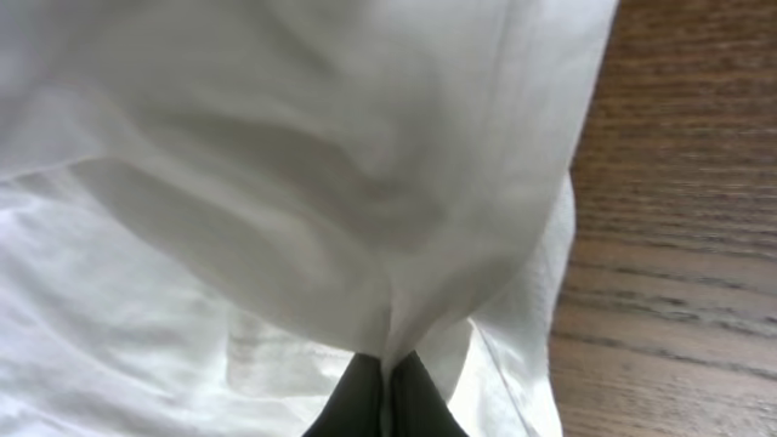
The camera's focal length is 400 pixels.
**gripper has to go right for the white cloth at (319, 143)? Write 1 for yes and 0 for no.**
0

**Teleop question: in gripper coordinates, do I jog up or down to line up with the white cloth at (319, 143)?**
up

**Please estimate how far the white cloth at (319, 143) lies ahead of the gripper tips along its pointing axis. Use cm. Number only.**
4.1

